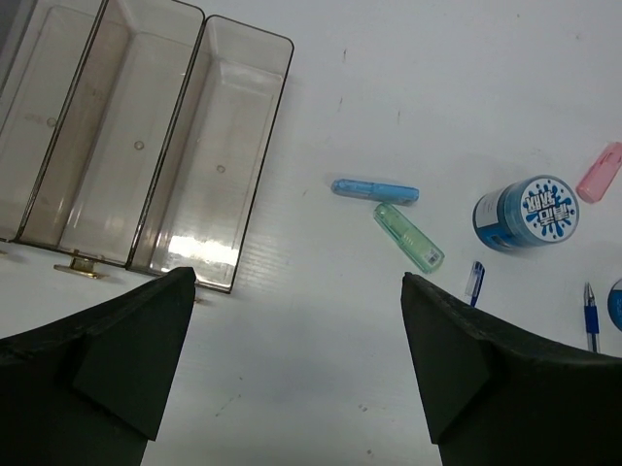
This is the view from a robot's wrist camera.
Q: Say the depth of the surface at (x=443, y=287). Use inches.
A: Approximately 15.2in
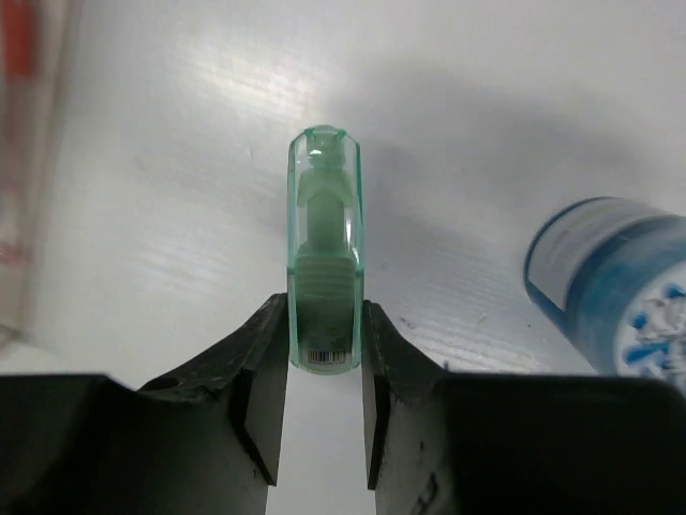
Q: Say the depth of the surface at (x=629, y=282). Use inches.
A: Approximately 5.0in
